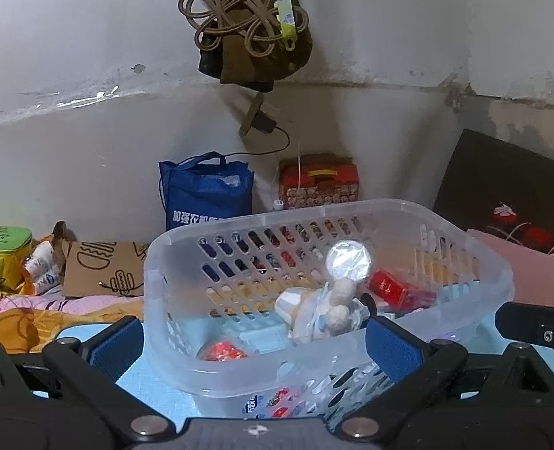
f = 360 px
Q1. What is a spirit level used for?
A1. A spirit level is used to check whether a surface is perfectly horizontal or vertical.

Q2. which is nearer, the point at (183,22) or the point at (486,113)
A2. The point at (183,22).

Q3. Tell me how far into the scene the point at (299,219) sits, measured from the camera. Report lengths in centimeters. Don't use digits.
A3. Thirty-six centimetres.

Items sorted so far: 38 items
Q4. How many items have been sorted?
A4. 38 items

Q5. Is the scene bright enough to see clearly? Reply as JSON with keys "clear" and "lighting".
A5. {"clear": true, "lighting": "moderate indoor light"}

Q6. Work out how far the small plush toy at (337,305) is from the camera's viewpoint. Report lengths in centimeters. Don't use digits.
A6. Twenty-eight centimetres.

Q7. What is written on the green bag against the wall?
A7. The bag is blue, with white Chinese characters.

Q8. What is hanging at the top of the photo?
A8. A dark bag with coiled rope

